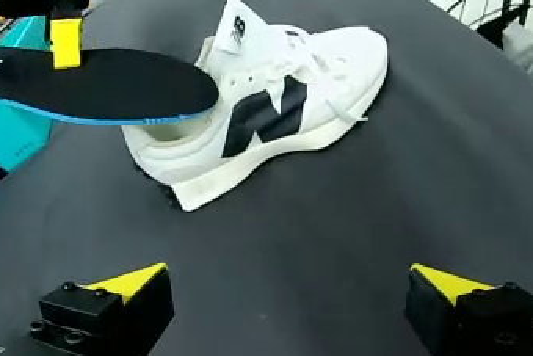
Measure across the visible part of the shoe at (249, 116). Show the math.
True size ≈ 21.7 cm
Opposite edges: (181, 205), (313, 35)
Apparent size = √((313 − 181)² + (205 − 35)²) = 215 px
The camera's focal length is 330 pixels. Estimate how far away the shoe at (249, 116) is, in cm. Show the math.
Distance = focal length × true size ÷ apparent size = 330 × 21.7 ÷ 215 = 33.3 cm
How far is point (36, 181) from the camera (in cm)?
44.1
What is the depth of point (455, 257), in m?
0.239
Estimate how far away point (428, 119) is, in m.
0.322
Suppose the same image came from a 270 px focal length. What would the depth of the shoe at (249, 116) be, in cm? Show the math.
Distance = focal length × true size ÷ apparent size = 270 × 21.7 ÷ 215 = 27.3 cm
